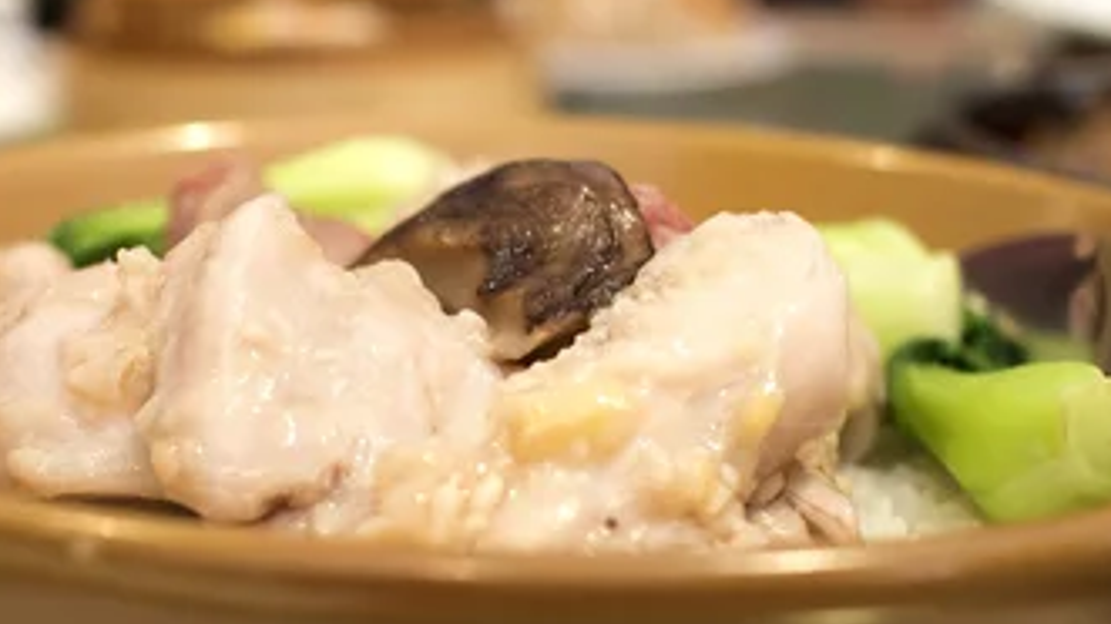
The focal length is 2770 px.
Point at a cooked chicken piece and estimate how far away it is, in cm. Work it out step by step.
Location: (659, 417)
Opposite edges: (303, 525), (854, 323)
Size in the image = sqrt((854 - 303)^2 + (525 - 323)^2) = 587 px
Physical size: about 5.8 cm
Distance = focal length * physical size / size in the image = 2770 * 5.8 / 587 = 27.4 cm
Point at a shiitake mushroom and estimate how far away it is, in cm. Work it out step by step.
Location: (525, 249)
Opposite edges: (357, 263), (649, 236)
Size in the image = sqrt((649 - 357)^2 + (263 - 236)^2) = 293 px
Physical size: about 3.1 cm
Distance = focal length * physical size / size in the image = 2770 * 3.1 / 293 = 29.3 cm
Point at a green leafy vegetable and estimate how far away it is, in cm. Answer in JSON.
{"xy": [1025, 424], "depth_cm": 30.5}
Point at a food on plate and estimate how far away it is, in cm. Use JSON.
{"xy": [471, 370], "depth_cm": 28.2}
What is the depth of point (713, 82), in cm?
77.1
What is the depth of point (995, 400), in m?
0.310
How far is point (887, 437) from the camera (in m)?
0.335
